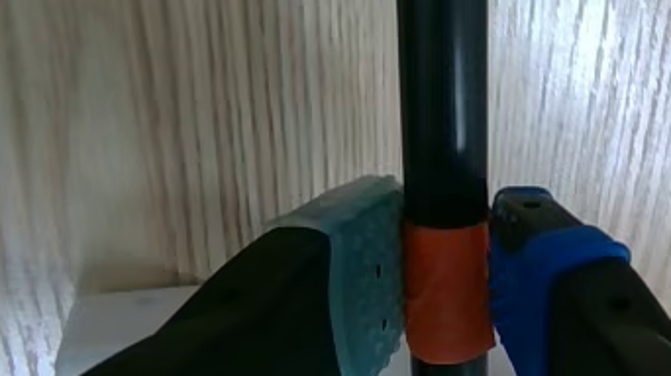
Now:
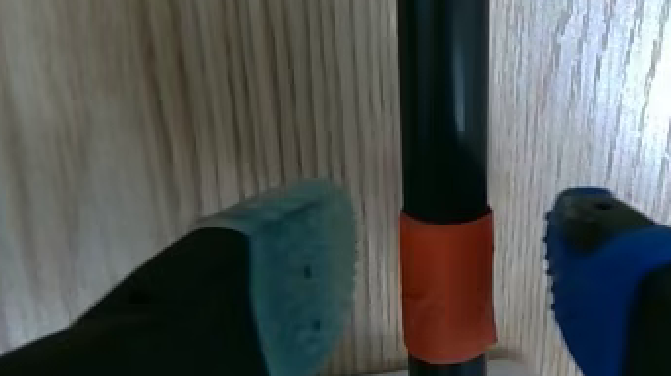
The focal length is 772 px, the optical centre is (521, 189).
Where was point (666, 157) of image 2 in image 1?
[593, 92]
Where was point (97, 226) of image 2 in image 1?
[85, 140]
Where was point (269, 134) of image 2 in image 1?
[241, 60]
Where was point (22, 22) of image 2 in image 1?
out of view
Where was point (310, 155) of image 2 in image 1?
[277, 81]
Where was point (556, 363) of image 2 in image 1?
hidden
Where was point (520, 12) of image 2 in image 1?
out of view
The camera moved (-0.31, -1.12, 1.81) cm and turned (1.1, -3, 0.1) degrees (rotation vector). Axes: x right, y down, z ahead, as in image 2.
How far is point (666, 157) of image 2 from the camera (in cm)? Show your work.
Match in image 1: (593, 92)
Lens distortion: small
Corrected for the turn = (593, 92) rotated by (-1.1, 3, -0.1) degrees = (634, 106)
Parallax in y = 106 - 157 = -51 px
Pixels from centre = 106 - 189 = -83 px
Depth = (focal length * move down - pixels from centre * move ahead) / parallax = (772 * (-1.12) - (-83) * 1.81) / (-51) = (-864.64 - (-150.23)) / (-51) = -714.41 / (-51) = 14.0 cm
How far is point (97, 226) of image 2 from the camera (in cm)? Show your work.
Match in image 1: (85, 140)
Lens distortion: small
Corrected for the turn = (85, 140) rotated by (-1.1, 3, -0.1) degrees = (137, 157)
Parallax in y = 157 - 226 = -69 px
Pixels from centre = 157 - 189 = -32 px
Depth = (focal length * move down - pixels from centre * move ahead) / parallax = (772 * (-1.12) - (-32) * 1.81) / (-69) = (-864.64 - (-57.92)) / (-69) = -806.72 / (-69) = 11.7 cm
